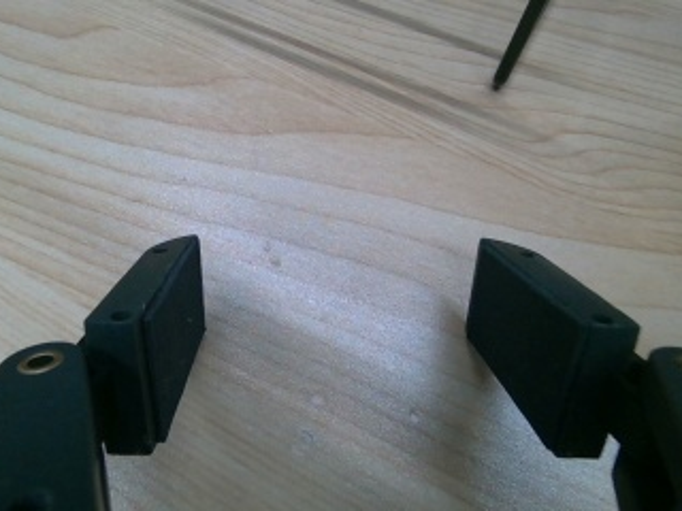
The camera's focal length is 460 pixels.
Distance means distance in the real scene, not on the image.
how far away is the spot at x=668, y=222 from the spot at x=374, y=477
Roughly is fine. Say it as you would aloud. One hundred two millimetres
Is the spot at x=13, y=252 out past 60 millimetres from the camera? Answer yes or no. Yes
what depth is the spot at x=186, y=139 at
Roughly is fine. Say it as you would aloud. One hundred thirty millimetres
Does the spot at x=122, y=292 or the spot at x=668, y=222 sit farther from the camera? The spot at x=668, y=222
